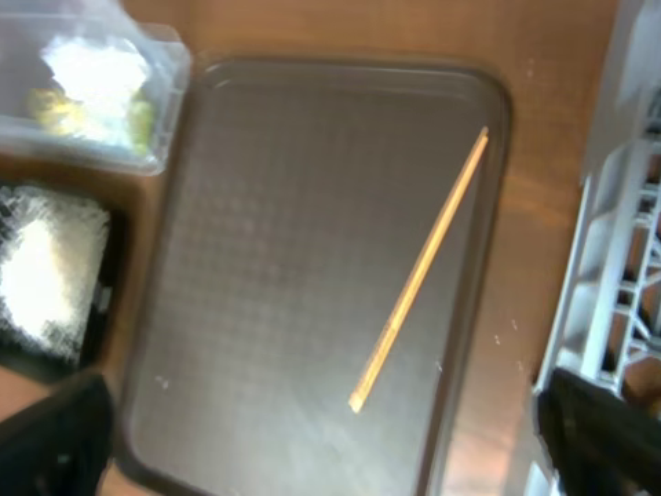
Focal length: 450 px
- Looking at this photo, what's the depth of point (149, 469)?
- 16.4 in
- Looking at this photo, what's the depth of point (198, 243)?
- 16.8 in
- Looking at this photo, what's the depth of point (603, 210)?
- 10.2 in
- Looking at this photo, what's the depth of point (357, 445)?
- 14.2 in
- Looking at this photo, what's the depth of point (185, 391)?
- 16.3 in
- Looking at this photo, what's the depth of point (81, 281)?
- 18.0 in
